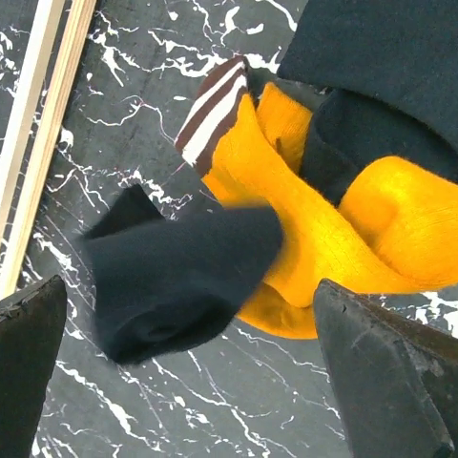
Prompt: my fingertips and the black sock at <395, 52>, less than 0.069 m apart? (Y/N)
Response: N.

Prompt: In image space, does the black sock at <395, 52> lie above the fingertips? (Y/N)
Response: Y.

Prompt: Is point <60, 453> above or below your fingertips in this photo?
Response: Below.

